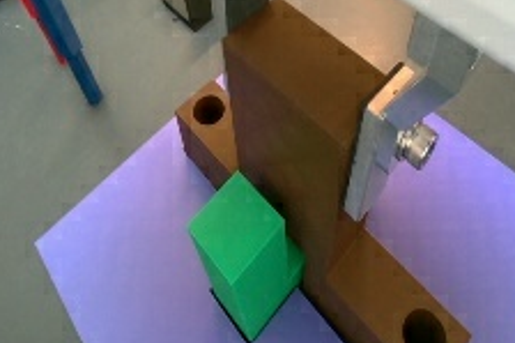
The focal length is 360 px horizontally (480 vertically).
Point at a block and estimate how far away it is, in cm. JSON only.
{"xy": [251, 265], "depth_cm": 14.7}
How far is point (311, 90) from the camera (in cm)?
13.3
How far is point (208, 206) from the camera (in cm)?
15.8
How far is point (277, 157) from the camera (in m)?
0.158
